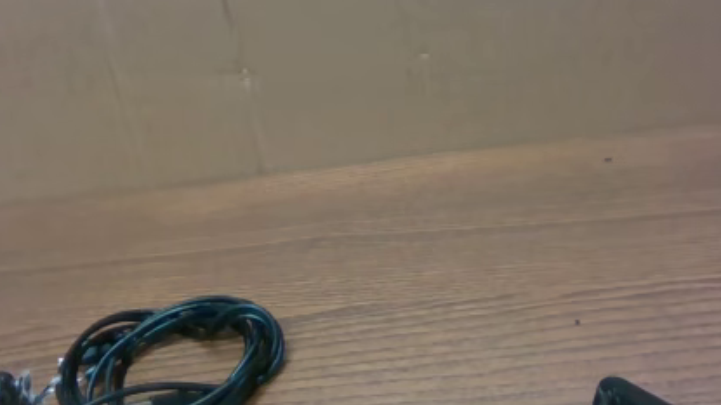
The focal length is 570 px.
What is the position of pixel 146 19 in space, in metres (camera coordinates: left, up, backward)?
(0.228, 0.195, -0.581)

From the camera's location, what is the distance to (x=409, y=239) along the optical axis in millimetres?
486

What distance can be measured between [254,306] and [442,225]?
19.2 centimetres

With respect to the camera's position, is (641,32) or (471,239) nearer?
(471,239)

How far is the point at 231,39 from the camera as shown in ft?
1.927

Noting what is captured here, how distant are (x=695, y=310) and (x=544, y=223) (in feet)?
0.447

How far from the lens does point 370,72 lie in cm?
59.7

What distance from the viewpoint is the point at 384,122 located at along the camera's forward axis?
24.46 inches

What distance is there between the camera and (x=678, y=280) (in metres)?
0.392

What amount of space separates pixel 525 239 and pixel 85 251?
0.421 meters

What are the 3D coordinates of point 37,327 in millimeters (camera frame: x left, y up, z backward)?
(268, -104, -446)

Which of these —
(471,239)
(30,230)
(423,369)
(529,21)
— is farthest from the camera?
(30,230)

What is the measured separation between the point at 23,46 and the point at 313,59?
1.080ft

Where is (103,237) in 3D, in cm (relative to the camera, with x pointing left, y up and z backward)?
(27.2, -3.7, -57.4)

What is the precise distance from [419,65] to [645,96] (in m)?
0.232

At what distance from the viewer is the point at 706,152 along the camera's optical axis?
0.547 meters

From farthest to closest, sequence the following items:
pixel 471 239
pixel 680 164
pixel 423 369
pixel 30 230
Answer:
pixel 30 230 > pixel 680 164 > pixel 471 239 > pixel 423 369

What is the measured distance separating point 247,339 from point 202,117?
33.0cm

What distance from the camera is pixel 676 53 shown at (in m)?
0.576

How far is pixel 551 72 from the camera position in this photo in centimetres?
58.9

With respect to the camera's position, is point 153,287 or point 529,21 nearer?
point 153,287

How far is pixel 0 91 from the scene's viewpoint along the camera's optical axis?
0.626 meters

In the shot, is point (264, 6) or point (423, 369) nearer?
point (423, 369)
